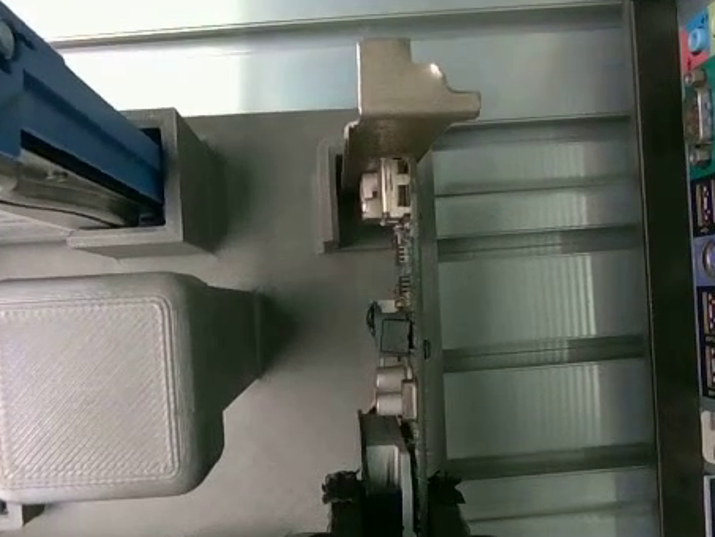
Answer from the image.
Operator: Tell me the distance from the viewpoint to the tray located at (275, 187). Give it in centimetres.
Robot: The camera is 22.0 centimetres from the tray located at (275, 187).
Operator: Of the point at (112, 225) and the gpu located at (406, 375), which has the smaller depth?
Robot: The gpu located at (406, 375).
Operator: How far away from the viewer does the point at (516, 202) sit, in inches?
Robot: I'd say 8.9 inches.
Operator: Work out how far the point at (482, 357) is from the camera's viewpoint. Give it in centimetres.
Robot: It's about 22.3 centimetres away.
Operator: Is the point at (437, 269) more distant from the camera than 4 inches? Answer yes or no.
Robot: Yes.
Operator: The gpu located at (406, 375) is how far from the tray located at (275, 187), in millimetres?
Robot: That's roughly 98 millimetres.
